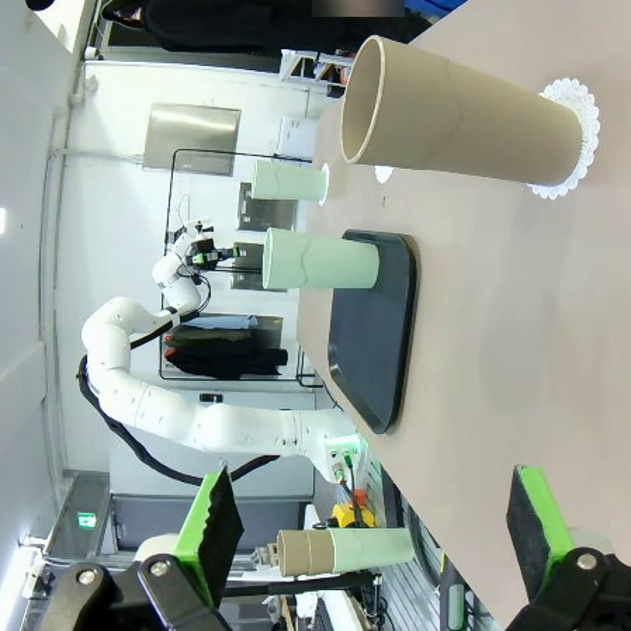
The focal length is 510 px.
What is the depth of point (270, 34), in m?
2.09
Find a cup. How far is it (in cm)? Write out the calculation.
Location: (298, 262)
Edge pixels: (319, 287), (322, 237)
Apparent size = √((322 − 319)² + (287 − 237)²) = 50 px
Physical size ≈ 7.0 cm
Distance = focal length × physical size ÷ apparent size = 510 × 7.0 ÷ 50 = 71.4 cm
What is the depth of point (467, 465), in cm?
47.1
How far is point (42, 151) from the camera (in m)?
3.19
